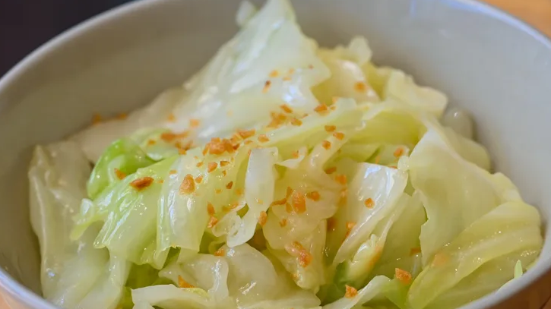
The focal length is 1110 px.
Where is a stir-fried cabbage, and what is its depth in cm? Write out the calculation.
Position in the image: (277, 200)
Opposite edges: (33, 212), (534, 208)
Size in the image = √((534 − 33)² + (212 − 208)²) = 501 px
True size ≈ 14.1 cm
Distance from the camera = focal length × true size ÷ size in the image = 1110 × 14.1 ÷ 501 = 31.2 cm
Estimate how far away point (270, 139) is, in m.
0.324
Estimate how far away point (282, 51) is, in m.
0.363
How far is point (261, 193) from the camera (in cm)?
30.7
